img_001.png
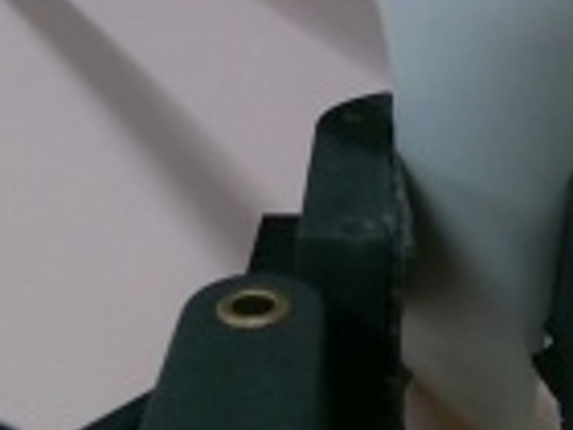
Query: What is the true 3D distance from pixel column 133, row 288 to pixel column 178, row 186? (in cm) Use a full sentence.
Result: A string stretched from pixel column 133, row 288 to pixel column 178, row 186 would measure 2.6 cm.
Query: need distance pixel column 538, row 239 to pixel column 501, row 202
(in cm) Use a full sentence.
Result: Measured in 3D, the distance from pixel column 538, row 239 to pixel column 501, row 202 is 0.6 cm.
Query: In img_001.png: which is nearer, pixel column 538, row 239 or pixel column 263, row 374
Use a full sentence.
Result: Of pixel column 263, row 374 and pixel column 538, row 239, the one nearer the lens is pixel column 263, row 374.
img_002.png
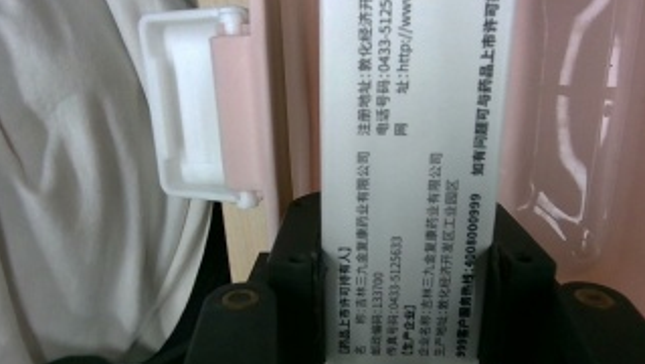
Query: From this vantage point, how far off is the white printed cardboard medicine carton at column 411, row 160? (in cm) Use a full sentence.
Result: The white printed cardboard medicine carton at column 411, row 160 is at a depth of 7.2 cm.
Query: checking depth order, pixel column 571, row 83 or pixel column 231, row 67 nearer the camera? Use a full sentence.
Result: Between pixel column 571, row 83 and pixel column 231, row 67, the one that comes first in depth is pixel column 231, row 67.
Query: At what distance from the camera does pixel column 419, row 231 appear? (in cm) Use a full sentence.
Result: The camera is separated from pixel column 419, row 231 by 7.5 cm.
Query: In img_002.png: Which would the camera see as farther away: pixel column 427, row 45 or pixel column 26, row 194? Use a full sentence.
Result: Of pixel column 427, row 45 and pixel column 26, row 194, the more distant from the viewpoint is pixel column 26, row 194.
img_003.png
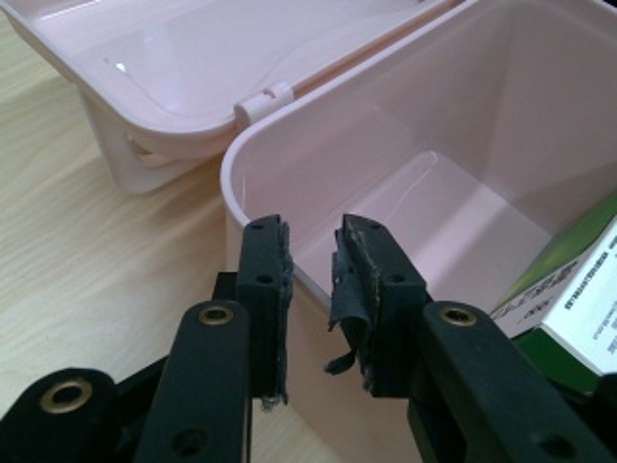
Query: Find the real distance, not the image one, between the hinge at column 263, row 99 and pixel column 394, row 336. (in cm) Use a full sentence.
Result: The distance of the hinge at column 263, row 99 from pixel column 394, row 336 is about 8.9 cm.
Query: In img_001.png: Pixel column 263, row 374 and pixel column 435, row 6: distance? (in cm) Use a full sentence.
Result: The distance separating pixel column 263, row 374 and pixel column 435, row 6 is roughly 3.4 cm.
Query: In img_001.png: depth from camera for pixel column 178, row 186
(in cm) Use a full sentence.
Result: The distance between the lens and pixel column 178, row 186 is 13.9 cm.
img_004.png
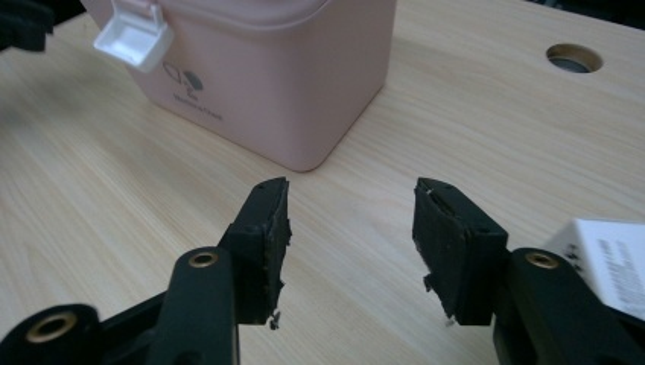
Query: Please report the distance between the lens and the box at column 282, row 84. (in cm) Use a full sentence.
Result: Looking through the camera, the box at column 282, row 84 is about 19.5 cm away.
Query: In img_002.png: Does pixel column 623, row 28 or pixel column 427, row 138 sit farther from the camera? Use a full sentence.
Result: Of pixel column 623, row 28 and pixel column 427, row 138, the more distant from the viewpoint is pixel column 623, row 28.
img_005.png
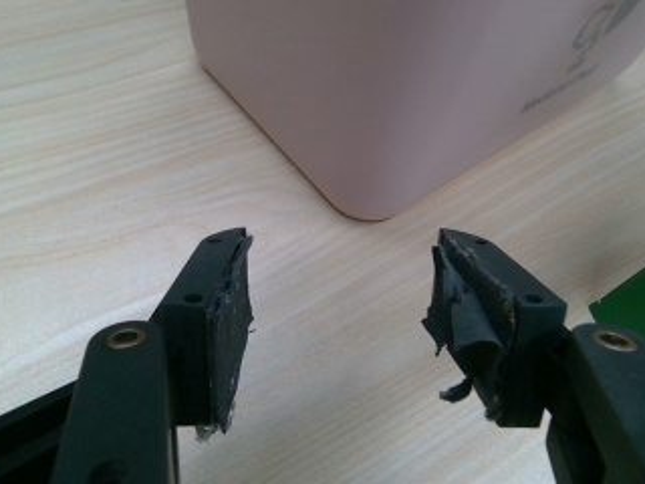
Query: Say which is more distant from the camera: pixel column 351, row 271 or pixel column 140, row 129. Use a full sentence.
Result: Between pixel column 140, row 129 and pixel column 351, row 271, the one that lies farther from the camera is pixel column 140, row 129.
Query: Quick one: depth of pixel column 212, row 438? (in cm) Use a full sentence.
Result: The distance from the camera to pixel column 212, row 438 is 13.4 cm.
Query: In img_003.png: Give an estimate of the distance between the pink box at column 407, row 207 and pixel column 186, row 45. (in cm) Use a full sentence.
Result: The real-world distance between the pink box at column 407, row 207 and pixel column 186, row 45 is approximately 17.2 cm.
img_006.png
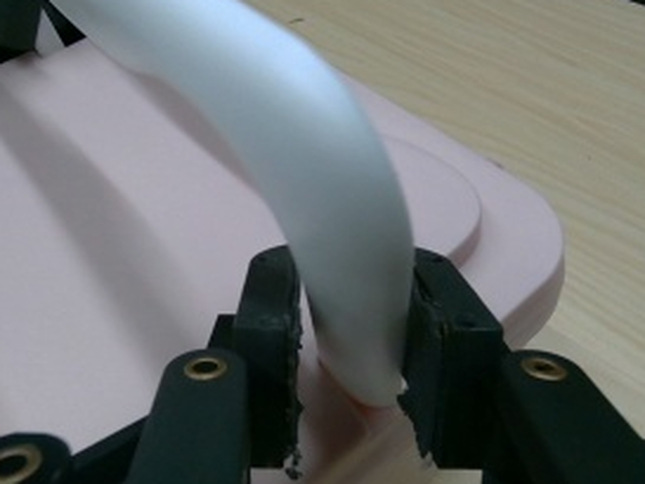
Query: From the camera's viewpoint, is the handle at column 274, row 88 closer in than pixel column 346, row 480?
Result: Yep.
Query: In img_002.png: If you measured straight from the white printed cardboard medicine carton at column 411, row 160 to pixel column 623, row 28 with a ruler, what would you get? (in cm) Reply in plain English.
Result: Straight-line distance, the white printed cardboard medicine carton at column 411, row 160 to pixel column 623, row 28: 18.7 cm.
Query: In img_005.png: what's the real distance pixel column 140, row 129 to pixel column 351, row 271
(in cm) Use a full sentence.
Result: The segment joining pixel column 140, row 129 and pixel column 351, row 271 has a length of 11.9 cm.
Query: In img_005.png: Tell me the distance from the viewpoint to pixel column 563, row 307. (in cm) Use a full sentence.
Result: The depth at pixel column 563, row 307 is 7.4 cm.
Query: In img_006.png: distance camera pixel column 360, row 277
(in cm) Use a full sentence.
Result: In camera coordinates, pixel column 360, row 277 has a depth of 8.1 cm.
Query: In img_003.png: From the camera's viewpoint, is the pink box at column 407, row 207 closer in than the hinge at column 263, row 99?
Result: Nope.
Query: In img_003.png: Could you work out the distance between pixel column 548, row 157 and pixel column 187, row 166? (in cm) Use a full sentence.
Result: Taking depth into account, pixel column 548, row 157 and pixel column 187, row 166 are 22.4 cm apart.
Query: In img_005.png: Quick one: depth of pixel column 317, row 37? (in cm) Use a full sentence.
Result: The depth of pixel column 317, row 37 is 13.7 cm.
